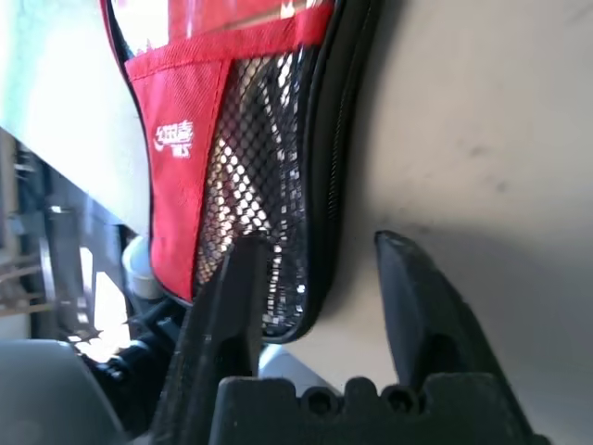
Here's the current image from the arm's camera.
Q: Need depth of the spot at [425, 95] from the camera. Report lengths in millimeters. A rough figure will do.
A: 134 millimeters
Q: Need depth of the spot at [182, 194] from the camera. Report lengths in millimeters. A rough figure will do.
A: 168 millimeters
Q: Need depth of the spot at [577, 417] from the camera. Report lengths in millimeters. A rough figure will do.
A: 119 millimeters
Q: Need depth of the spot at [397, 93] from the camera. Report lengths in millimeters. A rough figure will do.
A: 141 millimeters
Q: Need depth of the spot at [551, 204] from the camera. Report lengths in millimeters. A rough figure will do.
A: 115 millimeters
